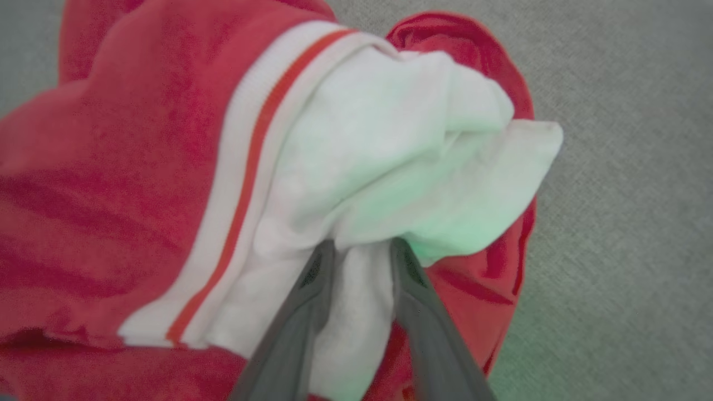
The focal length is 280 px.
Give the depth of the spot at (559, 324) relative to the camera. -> Somewhere near 117 mm.
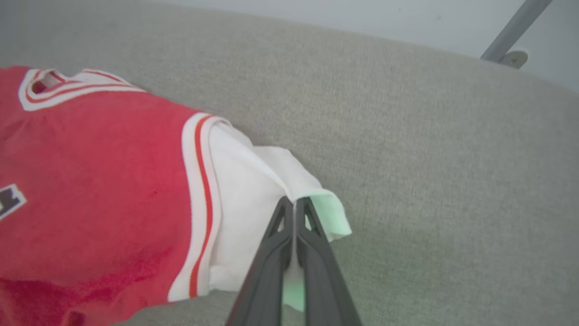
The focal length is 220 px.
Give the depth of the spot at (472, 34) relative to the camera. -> Somewhere near 368 mm.
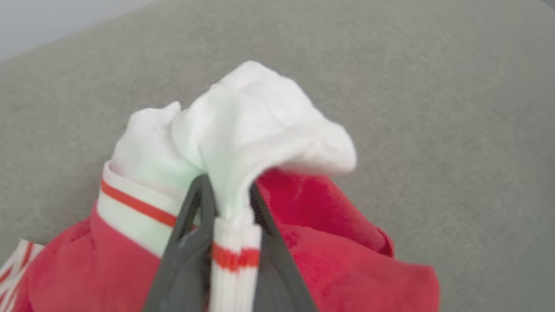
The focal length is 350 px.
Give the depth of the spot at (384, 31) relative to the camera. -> Somewhere near 392 mm.
